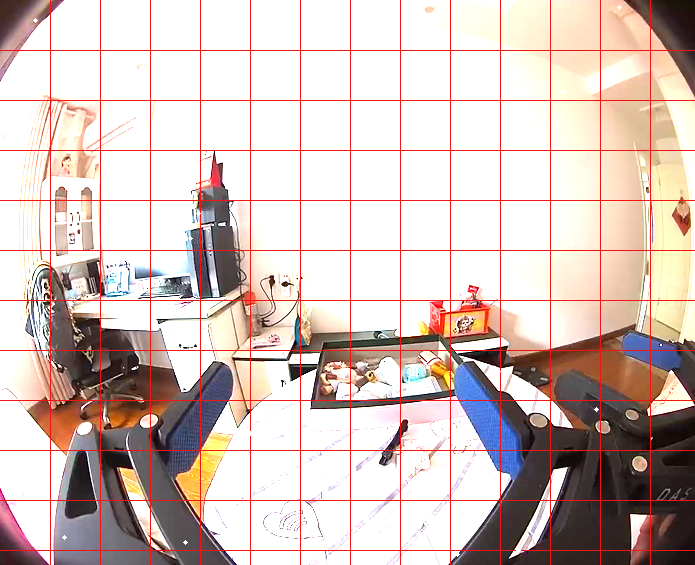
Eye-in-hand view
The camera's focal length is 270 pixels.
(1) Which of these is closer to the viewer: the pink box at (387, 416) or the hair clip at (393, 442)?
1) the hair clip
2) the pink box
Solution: 1)
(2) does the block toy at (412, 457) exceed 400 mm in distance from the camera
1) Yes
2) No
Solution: 2)
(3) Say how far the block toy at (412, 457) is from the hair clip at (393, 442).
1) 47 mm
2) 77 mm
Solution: 1)
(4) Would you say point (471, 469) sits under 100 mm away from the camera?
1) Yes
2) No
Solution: 2)
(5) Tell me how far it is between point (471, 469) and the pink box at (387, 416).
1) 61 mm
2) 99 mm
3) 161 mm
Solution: 3)
